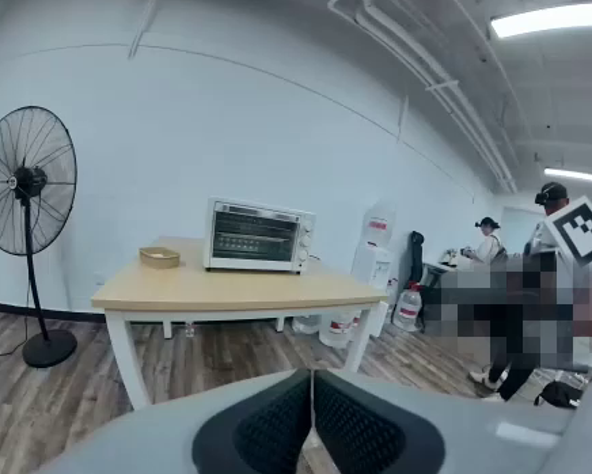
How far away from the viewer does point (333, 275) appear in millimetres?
996

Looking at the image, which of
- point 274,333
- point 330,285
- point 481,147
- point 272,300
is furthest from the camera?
point 481,147

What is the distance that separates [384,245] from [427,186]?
132.1 cm

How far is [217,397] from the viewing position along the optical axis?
68 millimetres

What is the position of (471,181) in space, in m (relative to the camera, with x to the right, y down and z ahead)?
(3.332, -1.205, 3.186)

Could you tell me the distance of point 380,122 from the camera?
205.8 cm

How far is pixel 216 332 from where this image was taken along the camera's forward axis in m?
1.539

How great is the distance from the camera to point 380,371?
4.262 ft

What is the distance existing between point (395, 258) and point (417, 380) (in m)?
1.549

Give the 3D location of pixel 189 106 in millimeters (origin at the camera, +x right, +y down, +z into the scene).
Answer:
(-753, -941, 1296)

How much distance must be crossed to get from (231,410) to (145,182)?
1.610 meters

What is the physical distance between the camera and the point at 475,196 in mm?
3347

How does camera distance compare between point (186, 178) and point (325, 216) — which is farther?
point (325, 216)

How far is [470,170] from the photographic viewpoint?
3113 mm

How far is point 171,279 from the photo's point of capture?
0.593 meters

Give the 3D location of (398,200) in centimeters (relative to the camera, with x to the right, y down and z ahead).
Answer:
(122.2, -47.1, 231.9)

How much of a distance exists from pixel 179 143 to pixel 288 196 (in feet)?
2.957

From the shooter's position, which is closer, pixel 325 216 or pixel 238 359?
pixel 238 359

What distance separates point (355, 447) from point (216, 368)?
1427 mm

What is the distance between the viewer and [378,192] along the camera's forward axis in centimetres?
215.3

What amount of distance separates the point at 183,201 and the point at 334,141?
53.98 inches

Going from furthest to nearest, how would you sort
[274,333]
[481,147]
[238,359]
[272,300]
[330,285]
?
[481,147] → [274,333] → [238,359] → [330,285] → [272,300]

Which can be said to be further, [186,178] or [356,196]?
[356,196]
